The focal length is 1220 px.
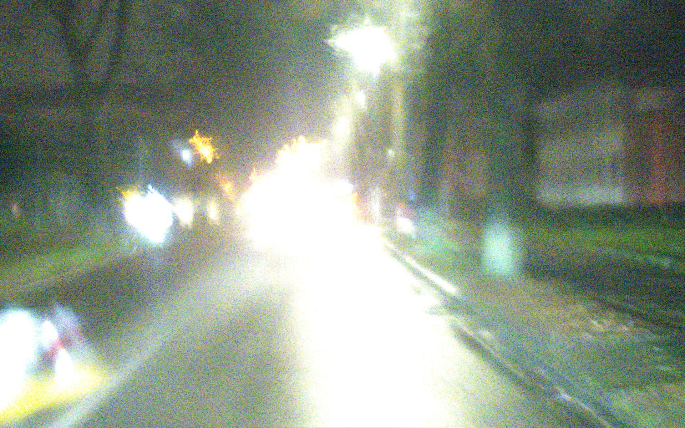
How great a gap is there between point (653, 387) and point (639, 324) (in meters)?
3.57

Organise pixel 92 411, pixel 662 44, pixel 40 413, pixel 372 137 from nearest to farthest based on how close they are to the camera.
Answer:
pixel 40 413
pixel 92 411
pixel 662 44
pixel 372 137

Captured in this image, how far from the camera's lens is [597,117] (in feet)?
226

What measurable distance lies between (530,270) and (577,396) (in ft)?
30.3

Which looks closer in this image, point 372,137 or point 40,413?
point 40,413

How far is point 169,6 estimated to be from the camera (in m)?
31.4

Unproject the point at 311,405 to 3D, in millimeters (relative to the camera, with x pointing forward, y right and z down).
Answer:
(8512, -198, 1356)

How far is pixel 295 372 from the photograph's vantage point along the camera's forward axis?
9.93 meters

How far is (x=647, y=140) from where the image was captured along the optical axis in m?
59.0

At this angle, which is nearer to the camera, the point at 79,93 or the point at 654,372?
the point at 654,372

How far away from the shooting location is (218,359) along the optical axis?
11060mm

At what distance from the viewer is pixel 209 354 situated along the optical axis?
443 inches

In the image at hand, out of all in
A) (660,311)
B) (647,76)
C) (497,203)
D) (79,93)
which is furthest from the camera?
(647,76)

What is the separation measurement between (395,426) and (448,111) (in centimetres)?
2117

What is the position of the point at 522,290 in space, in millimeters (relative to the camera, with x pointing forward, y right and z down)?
(16249, 2417, 1061)

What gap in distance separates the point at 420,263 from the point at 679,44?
342 inches

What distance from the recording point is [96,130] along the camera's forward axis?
103ft

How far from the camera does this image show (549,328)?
1222 centimetres

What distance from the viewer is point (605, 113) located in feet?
220

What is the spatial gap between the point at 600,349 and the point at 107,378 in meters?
4.35

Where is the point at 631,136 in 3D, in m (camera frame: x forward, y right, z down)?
(61.17, 14.56, -3.62)

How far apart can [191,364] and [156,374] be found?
1.21 ft

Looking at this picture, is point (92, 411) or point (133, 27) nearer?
point (92, 411)
